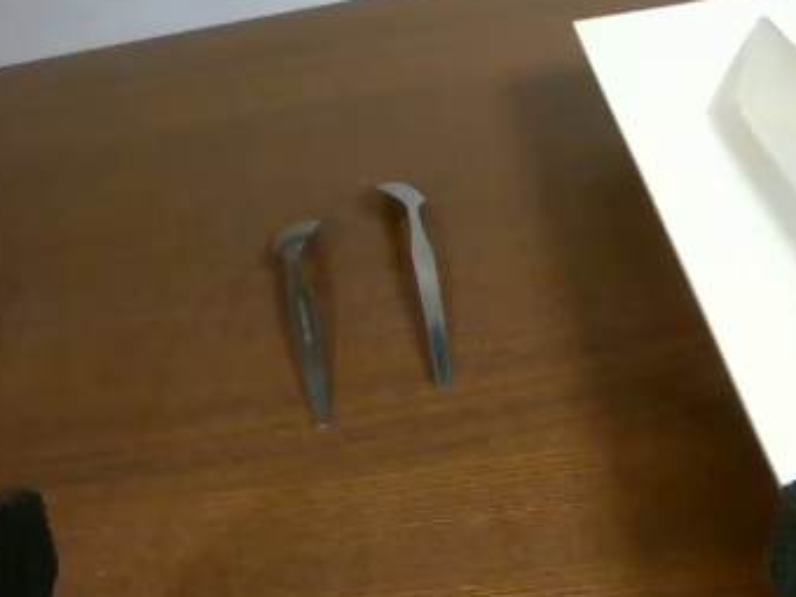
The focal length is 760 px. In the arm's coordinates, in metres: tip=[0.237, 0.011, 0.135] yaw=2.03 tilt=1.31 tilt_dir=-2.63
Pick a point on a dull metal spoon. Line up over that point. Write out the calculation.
Dull metal spoon: pixel (396, 188)
Going straight down, the gripper lands: below the image
Gap right in the image ≈ -0.035 m
Gap up in the image ≈ 0.266 m
Image right, in the arm's axes = (cos(yaw), sin(yaw)) = (cos(2.03), sin(2.03)) = (-0.443, 0.896)
Image up, in the arm's axes = (-sin(yaw), cos(yaw)) = (-0.896, -0.443)
Move = gap right * image right + gap up * image up = -0.035 * (-0.443, 0.896) + 0.266 * (-0.896, -0.443) = (-0.223, -0.149) m
Goal = tip + move = (0.237, 0.011) + (-0.223, -0.149) = (0.014, -0.138) m
Distance to move = sqrt((-0.223)^2 + (-0.149)^2) = 0.268 m
Lined up to begin with (within 0.02 m)? 0.268 >= 0.02, so no
